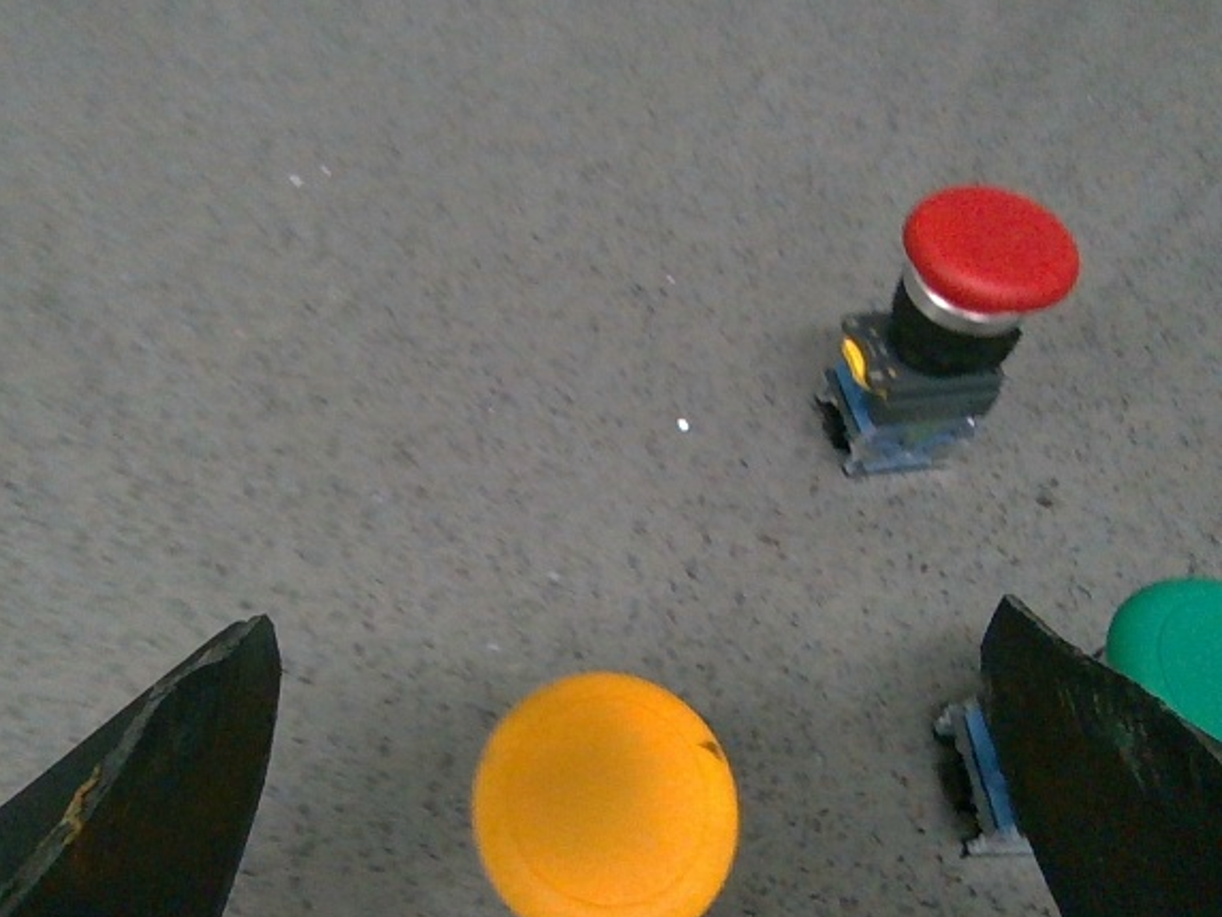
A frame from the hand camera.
**Suppose two copies of the green button located at (1167, 627) slid sideways at the same speed in opposite directions. Which way, right or left, is the one that exits the photo last going?**
Left

**After a left-right mirror of this image, would the red button located at (988, 246) sit in the left or right half?**
Left

**If the camera swivels sideways, in which direction, left or right, is the red button located at (988, 246) lost before it is ever centred?**
Left

**For a loop over y counting down from height-1 in top-left-origin pixel coordinates, which is reached first, the red button located at (988, 246) or the green button located at (1167, 627)?**
The green button

